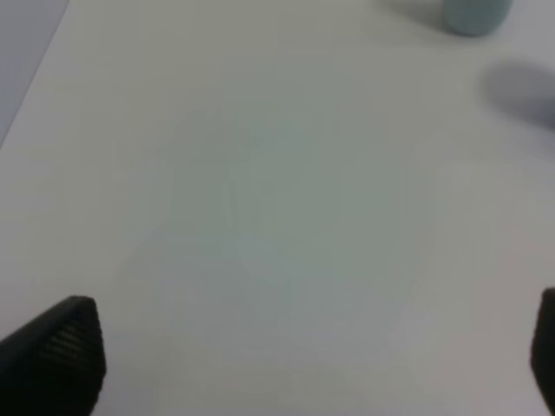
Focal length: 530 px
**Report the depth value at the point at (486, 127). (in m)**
0.439

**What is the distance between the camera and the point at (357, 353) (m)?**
0.324

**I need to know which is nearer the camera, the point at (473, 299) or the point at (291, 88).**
point at (473, 299)

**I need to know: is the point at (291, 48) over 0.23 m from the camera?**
yes

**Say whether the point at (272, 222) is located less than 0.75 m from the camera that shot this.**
yes

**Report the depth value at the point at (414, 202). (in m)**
0.394

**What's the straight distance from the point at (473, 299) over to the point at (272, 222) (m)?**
0.146

